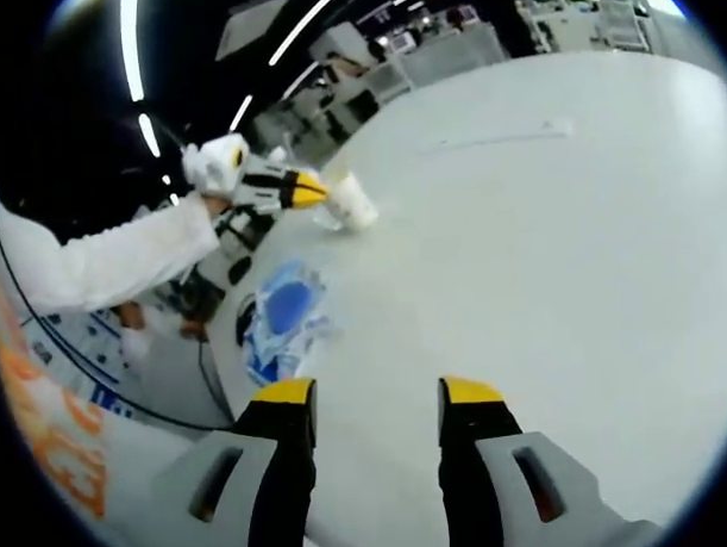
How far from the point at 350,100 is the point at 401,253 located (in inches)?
139.24

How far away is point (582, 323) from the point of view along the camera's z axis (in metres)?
0.128

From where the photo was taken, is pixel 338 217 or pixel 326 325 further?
pixel 338 217

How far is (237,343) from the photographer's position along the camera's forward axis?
0.407 metres

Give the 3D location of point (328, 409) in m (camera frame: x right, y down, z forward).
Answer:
(-0.036, 0.138, 0.228)

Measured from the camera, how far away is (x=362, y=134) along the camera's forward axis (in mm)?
789

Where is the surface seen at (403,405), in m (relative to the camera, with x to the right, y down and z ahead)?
(0.033, 0.110, 0.186)

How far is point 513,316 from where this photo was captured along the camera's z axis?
0.564 feet

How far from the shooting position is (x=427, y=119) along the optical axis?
51.9 cm

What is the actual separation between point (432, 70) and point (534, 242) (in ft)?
3.345

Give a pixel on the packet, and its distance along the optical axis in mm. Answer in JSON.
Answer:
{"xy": [283, 315], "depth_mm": 324}

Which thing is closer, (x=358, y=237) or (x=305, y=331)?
(x=305, y=331)

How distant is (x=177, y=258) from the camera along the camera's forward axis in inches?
11.66

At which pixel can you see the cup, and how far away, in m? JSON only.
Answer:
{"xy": [350, 201], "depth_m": 0.353}

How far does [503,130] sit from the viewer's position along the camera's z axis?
313mm

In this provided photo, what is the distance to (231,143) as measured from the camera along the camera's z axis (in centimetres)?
24.1

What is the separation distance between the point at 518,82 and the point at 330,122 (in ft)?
12.674

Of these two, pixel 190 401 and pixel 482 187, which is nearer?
pixel 482 187

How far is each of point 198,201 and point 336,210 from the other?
0.207 metres
